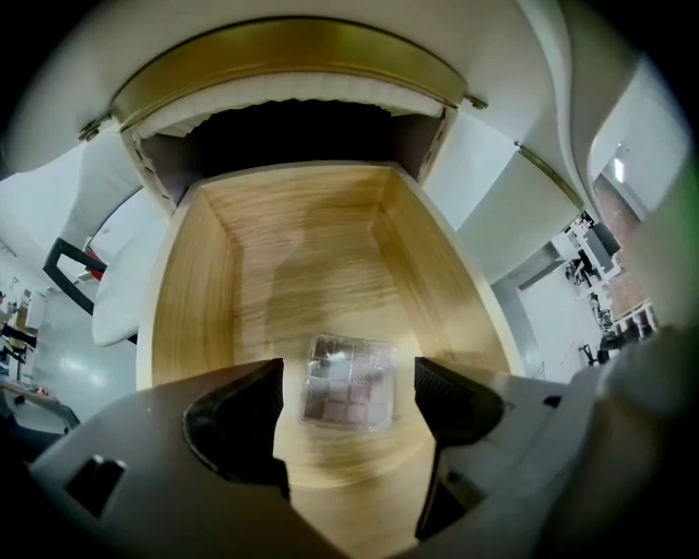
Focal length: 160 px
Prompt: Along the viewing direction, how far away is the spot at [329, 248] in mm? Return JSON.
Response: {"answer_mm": 213}

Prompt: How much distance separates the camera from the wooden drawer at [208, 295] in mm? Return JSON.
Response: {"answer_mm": 118}

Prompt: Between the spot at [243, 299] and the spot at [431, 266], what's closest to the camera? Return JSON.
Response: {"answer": "spot at [431, 266]"}

